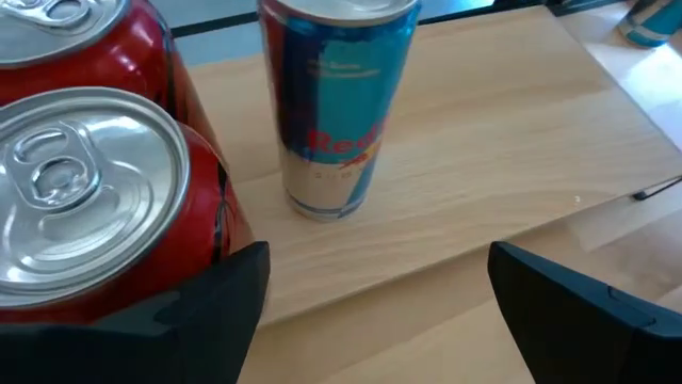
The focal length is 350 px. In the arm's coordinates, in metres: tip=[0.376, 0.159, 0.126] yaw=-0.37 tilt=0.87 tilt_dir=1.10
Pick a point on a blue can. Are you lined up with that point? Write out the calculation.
Blue can: pixel (339, 107)
Going straight down, the gripper lands at: (336, 326)
Error right in the image ~ -0.013 m
Error up in the image ~ 0.052 m
Image right, in the arm's axes = (cos(yaw), sin(yaw)) = (cos(-0.37), sin(-0.37)) = (0.932, -0.362)
Image up, in the arm's axes = (-sin(yaw), cos(yaw)) = (0.362, 0.932)
Move = error right * image right + error up * image up = -0.013 * (0.932, -0.362) + 0.052 * (0.362, 0.932) = (0.007, 0.053) m
New position = tip + move = (0.376, 0.159) + (0.007, 0.053) = (0.383, 0.212) m
Length of the move = sqrt(0.007**2 + 0.053**2) = 0.053 m
Lined up (within 0.02 m)? 0.053 >= 0.02, so no
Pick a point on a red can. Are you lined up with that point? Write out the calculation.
Red can: pixel (91, 203)
Going straight down, the gripper lands at: (336, 326)
Error right in the image ~ -0.069 m
Error up in the image ~ -0.003 m
Image right, in the arm's axes = (cos(yaw), sin(yaw)) = (cos(-0.37), sin(-0.37)) = (0.932, -0.362)
Image up, in the arm's axes = (-sin(yaw), cos(yaw)) = (0.362, 0.932)
Move = error right * image right + error up * image up = -0.069 * (0.932, -0.362) + (-0.003) * (0.362, 0.932) = (-0.065, 0.022) m
New position = tip + move = (0.376, 0.159) + (-0.065, 0.022) = (0.311, 0.181) m
Length of the move = sqrt((-0.065)**2 + 0.022**2) = 0.069 m
Lined up (within 0.02 m)? 0.069 >= 0.02, so no
